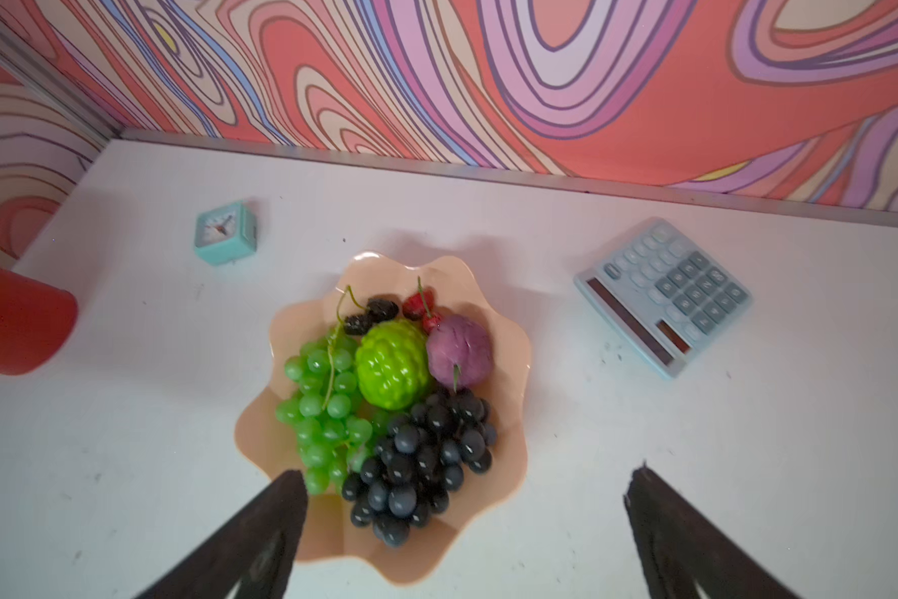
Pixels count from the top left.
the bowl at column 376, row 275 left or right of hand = left
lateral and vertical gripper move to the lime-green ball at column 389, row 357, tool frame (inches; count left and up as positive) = (2.4, -3.3)
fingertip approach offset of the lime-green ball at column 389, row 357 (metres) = 0.171
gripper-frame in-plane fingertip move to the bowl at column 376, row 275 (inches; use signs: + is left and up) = (3.5, -2.0)
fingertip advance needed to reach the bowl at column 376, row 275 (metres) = 0.255
